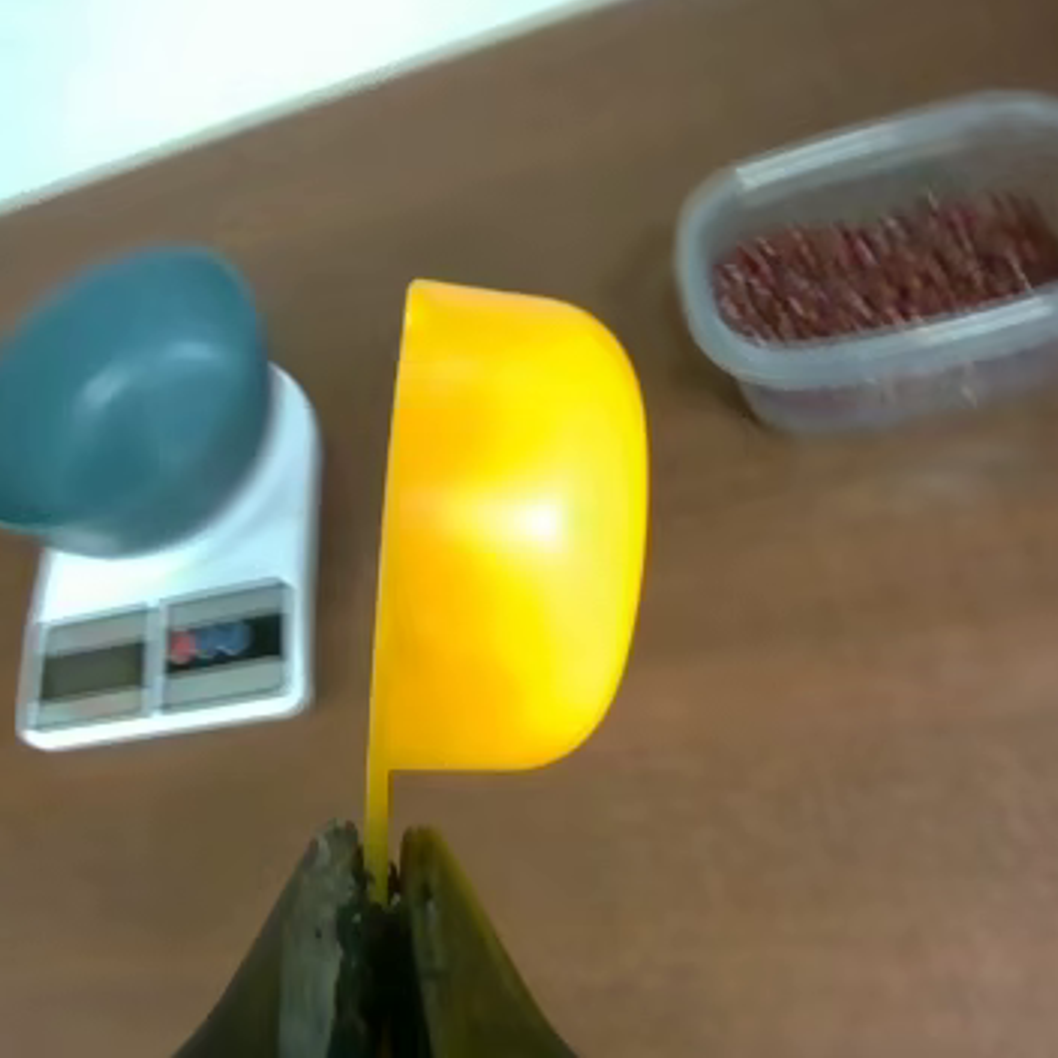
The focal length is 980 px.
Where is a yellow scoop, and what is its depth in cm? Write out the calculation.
Location: (515, 458)
Endpoints: (379, 587), (631, 610)
Apparent size = √((631 − 379)² + (610 − 587)²) = 253 px
Physical size ≈ 2.7 cm
Distance = focal length × physical size / apparent size = 980 × 2.7 / 253 = 10.5 cm
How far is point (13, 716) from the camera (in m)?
0.512
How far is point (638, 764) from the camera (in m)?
0.384
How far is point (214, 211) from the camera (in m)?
0.693
